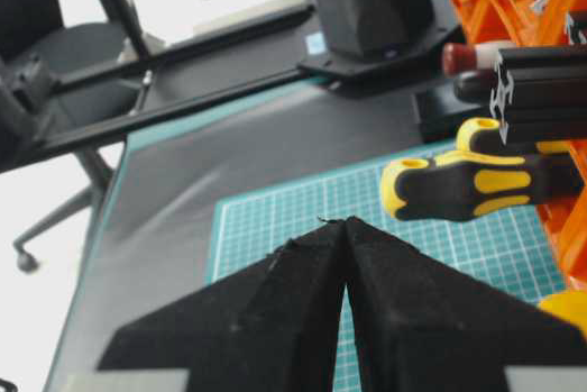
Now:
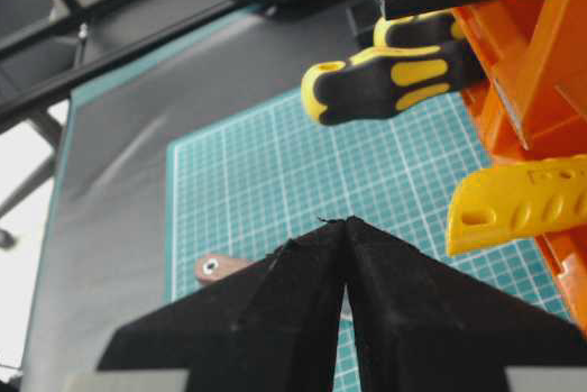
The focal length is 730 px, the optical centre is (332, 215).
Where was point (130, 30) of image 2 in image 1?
[194, 84]
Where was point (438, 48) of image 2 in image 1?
[522, 160]
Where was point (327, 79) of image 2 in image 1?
[409, 176]
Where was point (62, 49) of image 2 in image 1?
[124, 92]
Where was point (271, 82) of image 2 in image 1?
[327, 155]
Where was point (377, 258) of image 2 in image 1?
on the gripper
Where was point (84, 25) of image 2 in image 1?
[149, 72]
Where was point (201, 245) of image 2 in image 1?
hidden
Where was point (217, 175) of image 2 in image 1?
[262, 240]
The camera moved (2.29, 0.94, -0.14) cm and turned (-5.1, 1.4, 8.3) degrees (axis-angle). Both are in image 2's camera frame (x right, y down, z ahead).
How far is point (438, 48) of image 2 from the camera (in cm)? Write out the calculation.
Match in image 1: (522, 160)
Lens distortion: small
With the camera's turn undone = (522, 160) rotated by (5.1, -1.4, -8.3) degrees = (491, 69)
Disparity in x = 491 − 438 = 53 px
Pixels from centre = 491 − 332 = 159 px
Depth = (focal length × move right − pixels from centre × move ahead) ÷ disparity = (730 × 2.29 − 159 × (-0.14)) ÷ 53 = (1671.7 − (-22.26)) ÷ 53 = 1693.96 ÷ 53 = 32.0 cm
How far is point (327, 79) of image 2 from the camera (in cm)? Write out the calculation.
Match in image 1: (409, 176)
Lens distortion: small
With the camera's turn undone = (409, 176) rotated by (5.1, -1.4, -8.3) degrees = (380, 101)
Disparity in x = 380 − 327 = 53 px
Pixels from centre = 380 − 332 = 48 px
Depth = (focal length × move right − pixels from centre × move ahead) ÷ disparity = (730 × 2.29 − 48 × (-0.14)) ÷ 53 = (1671.7 − (-6.72)) ÷ 53 = 1678.42 ÷ 53 = 31.7 cm
